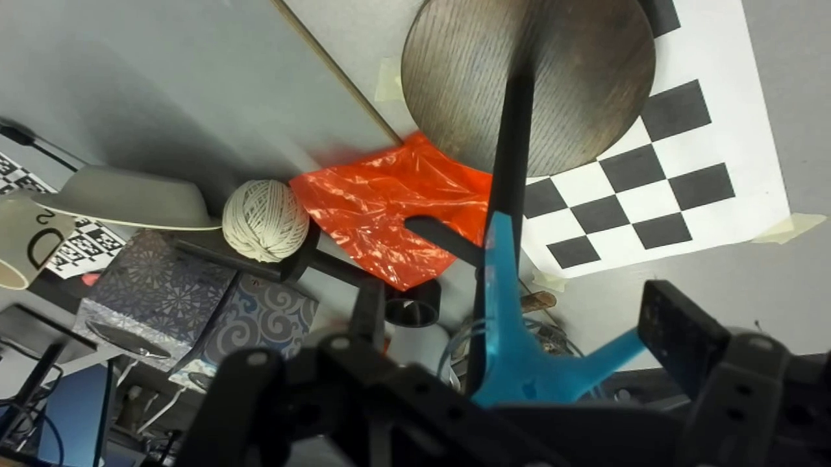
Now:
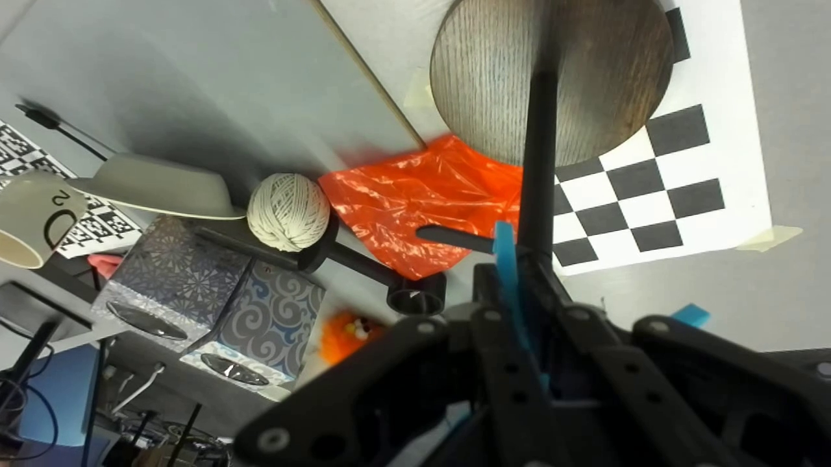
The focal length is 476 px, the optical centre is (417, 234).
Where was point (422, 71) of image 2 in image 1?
[391, 62]
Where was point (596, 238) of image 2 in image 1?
[595, 236]
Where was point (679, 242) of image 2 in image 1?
[687, 237]
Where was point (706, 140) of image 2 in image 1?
[707, 120]
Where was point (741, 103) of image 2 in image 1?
[743, 75]
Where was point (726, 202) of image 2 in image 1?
[736, 189]
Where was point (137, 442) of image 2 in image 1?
[165, 461]
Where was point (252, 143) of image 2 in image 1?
[225, 149]
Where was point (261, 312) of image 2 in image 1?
[249, 327]
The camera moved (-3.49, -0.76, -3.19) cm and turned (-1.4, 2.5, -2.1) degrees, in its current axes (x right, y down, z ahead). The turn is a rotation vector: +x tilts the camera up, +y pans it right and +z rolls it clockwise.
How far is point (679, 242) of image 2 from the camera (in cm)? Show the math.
In image 1: (687, 237)
Lens distortion: small
With the camera's turn undone = (687, 237) rotated by (1.4, -2.5, 2.1) degrees = (660, 235)
Parallax in x = 660 − 679 = -19 px
Pixels from centre = 660 − 417 = 243 px
Depth = (focal length × move right − pixels from centre × move ahead) ÷ parallax = (476 × (-3.49) − 243 × (-3.19)) ÷ (-19) = (-1661.24 − (-775.17)) ÷ (-19) = -886.07 ÷ (-19) = 46.6 cm
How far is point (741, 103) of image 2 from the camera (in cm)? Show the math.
In image 1: (743, 75)
Lens distortion: small
With the camera's turn undone = (743, 75) rotated by (1.4, -2.5, 2.1) degrees = (721, 78)
Parallax in y = 78 − 103 = -25 px
Pixels from centre = 78 − 234 = -156 px
Depth = (focal length × move down − pixels from centre × move ahead) ÷ parallax = (476 × (-0.76) − (-156) × (-3.19)) ÷ (-25) = (-361.76 − 497.64) ÷ (-25) = -859.4 ÷ (-25) = 34.4 cm
